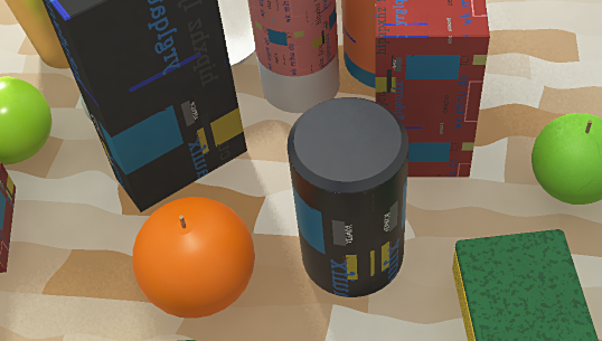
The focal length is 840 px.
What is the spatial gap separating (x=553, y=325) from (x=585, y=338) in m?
0.02

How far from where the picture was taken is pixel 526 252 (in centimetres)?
50.5

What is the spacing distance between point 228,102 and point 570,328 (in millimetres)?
256

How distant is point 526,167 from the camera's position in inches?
22.92

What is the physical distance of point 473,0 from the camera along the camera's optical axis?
489mm

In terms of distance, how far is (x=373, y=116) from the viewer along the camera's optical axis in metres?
0.46

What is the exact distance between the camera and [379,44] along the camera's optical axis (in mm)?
481

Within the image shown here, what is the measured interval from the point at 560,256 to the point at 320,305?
0.15 meters

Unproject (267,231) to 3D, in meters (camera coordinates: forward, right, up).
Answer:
(0.566, -0.022, -0.041)

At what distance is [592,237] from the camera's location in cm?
54.5

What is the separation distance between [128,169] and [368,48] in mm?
188

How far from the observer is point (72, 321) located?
0.54 meters

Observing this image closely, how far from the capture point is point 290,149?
45.4 centimetres

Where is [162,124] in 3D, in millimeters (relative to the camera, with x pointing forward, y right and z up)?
(536, -87, 29)

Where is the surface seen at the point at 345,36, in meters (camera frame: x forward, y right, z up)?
(0.618, 0.033, 0.099)

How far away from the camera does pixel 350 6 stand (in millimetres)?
581

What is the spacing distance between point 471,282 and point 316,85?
191 millimetres
